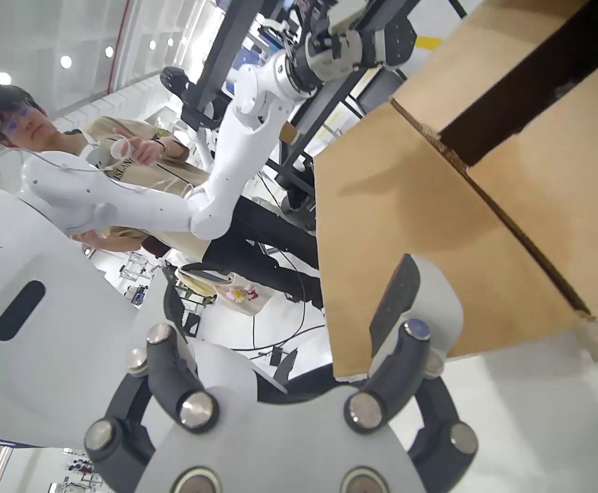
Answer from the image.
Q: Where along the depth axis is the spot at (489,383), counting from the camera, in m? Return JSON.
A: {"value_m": 0.212}
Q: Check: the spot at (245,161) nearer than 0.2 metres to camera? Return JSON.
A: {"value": false}
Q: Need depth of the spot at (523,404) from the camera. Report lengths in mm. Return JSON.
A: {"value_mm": 183}
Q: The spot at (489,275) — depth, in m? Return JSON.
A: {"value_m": 0.115}
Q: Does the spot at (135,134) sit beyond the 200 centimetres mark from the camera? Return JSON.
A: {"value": false}
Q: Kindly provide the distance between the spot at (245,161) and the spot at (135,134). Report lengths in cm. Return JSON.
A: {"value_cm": 62.3}
